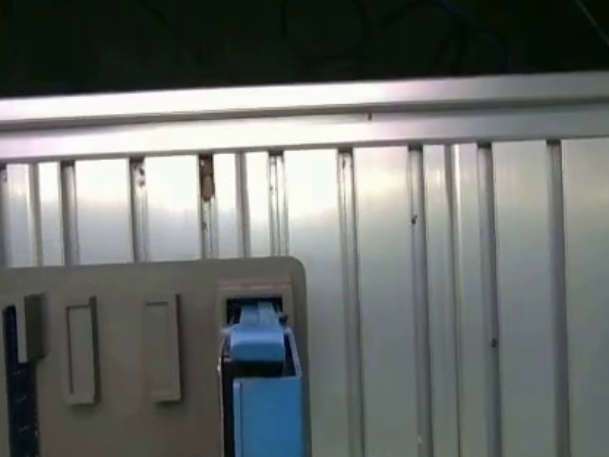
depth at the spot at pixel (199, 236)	13.0 in
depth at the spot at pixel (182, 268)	12.6 in
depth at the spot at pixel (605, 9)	48.7 in
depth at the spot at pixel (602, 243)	13.6 in
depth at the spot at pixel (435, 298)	13.3 in
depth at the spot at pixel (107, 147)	13.0 in
